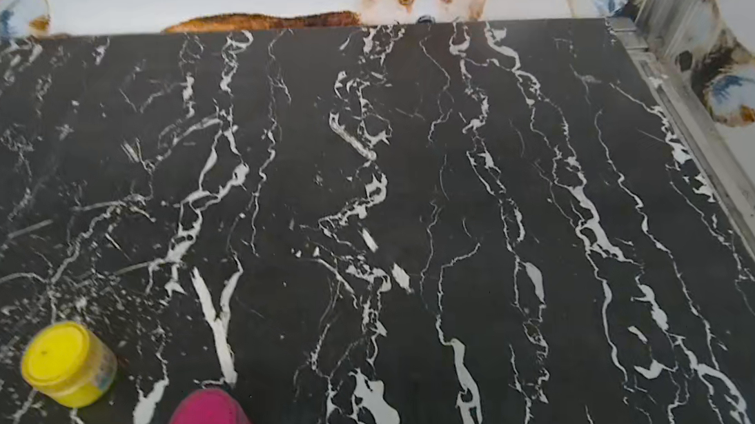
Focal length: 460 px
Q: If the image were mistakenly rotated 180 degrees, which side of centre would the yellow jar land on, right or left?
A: right
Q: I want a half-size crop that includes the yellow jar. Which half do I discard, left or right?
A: right
